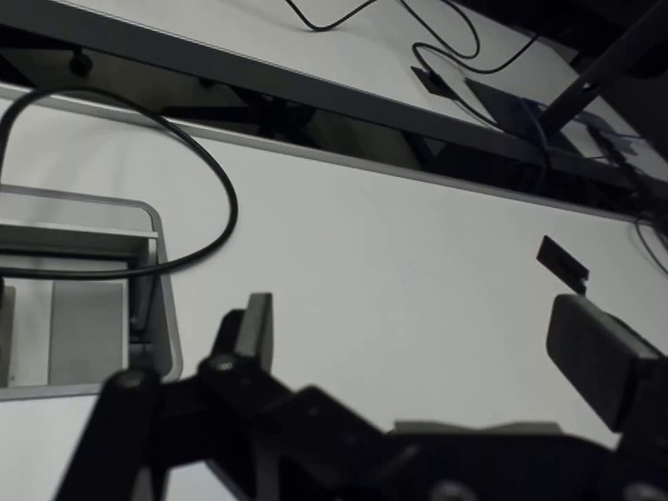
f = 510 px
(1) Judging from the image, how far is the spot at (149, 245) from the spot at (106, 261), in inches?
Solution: 1.2
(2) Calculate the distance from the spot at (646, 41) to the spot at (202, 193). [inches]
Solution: 30.0
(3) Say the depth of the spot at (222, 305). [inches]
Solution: 14.3
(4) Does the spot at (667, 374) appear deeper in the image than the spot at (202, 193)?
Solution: No.
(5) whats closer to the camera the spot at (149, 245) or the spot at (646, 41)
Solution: spot at (149, 245)
